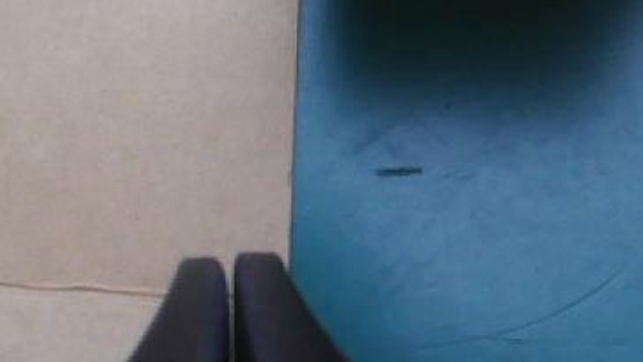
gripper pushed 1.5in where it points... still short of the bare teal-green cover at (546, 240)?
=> yes
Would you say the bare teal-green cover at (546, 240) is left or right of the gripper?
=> My answer: right.
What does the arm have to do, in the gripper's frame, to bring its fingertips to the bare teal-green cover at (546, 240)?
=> It's 2.6in to the right, 0.8in down and 2.2in forward.
